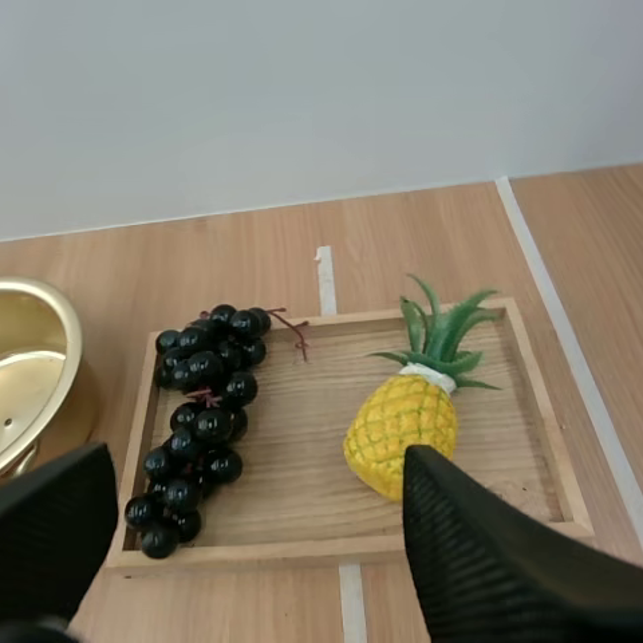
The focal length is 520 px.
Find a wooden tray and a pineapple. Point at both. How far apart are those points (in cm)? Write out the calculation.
Wooden tray: at (296, 509), depth ≈ 30.7 cm
Pineapple: at (410, 411), depth ≈ 27.0 cm
Gap in the image plane ≈ 8.8 cm
Depth gap = 30.7 - 27.0 = 3.7 cm
Distance = sqrt(gap in the image plane^2 + depth gap^2) = sqrt(8.8^2 + 3.7^2) = 9.5 cm
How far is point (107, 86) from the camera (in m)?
0.38
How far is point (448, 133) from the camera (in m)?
0.43
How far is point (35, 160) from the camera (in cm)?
42.7
